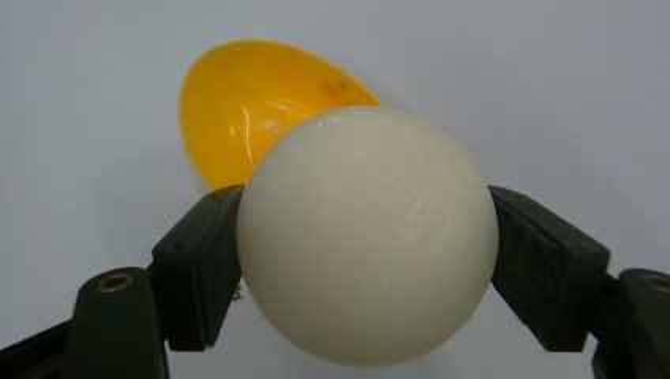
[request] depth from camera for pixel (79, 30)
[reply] 9.4 inches.
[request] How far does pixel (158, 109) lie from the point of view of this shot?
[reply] 8.4 inches.
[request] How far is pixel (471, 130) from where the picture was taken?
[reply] 7.6 inches.
